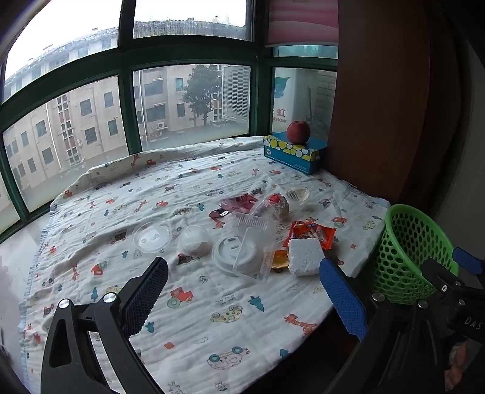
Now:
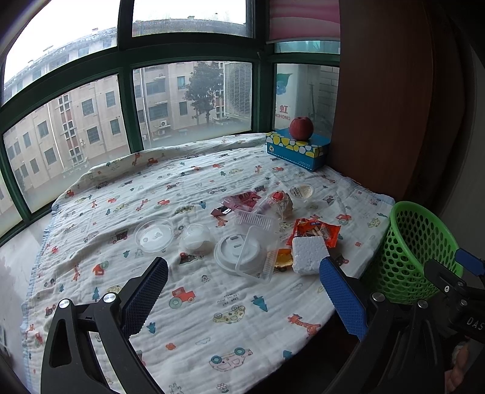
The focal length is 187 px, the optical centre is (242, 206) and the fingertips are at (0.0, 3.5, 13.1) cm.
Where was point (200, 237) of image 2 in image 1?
[198, 238]
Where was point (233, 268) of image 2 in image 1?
[230, 269]
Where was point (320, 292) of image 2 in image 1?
[316, 293]
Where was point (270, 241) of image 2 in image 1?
[266, 242]
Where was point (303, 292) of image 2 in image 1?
[299, 293]
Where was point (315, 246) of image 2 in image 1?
[311, 247]
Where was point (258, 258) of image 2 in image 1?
[255, 260]
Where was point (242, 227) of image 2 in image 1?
[240, 228]
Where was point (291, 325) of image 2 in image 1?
[288, 325]
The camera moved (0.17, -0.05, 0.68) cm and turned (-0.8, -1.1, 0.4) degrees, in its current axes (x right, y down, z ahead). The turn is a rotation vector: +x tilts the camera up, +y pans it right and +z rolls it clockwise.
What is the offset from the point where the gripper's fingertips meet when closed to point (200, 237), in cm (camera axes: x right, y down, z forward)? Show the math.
Same point in image 1: (198, 238)
Lens distortion: small
Corrected for the turn = (198, 238) rotated by (0.8, 1.1, -0.4) degrees = (202, 235)
Shift in x = 202 - 200 = 2 px, too small to triangulate
Estimated depth ≈ 33.1 cm
Right of the camera ≈ -7.6 cm
Down from the camera ≈ 5.7 cm
Offset = (right, down, depth) - fingertips = (-7.6, 5.7, 33.1) - (0.0, 3.5, 13.1) = (-7.6, 2.2, 20.0) cm
Between the fingers? no
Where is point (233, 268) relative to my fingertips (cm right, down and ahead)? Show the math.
Same point in image 1: (230, 269)
Lens distortion: small
Corrected for the turn = (230, 269) rotated by (0.8, 1.1, -0.4) degrees = (234, 266)
Shift in y = 266 - 268 = -2 px, too small to triangulate
Estimated depth ≈ 30.3 cm
Right of the camera ≈ -1.5 cm
Down from the camera ≈ 10.5 cm
Offset = (right, down, depth) - fingertips = (-1.5, 10.5, 30.3) - (0.0, 3.5, 13.1) = (-1.5, 7.0, 17.2) cm
Between the fingers? no
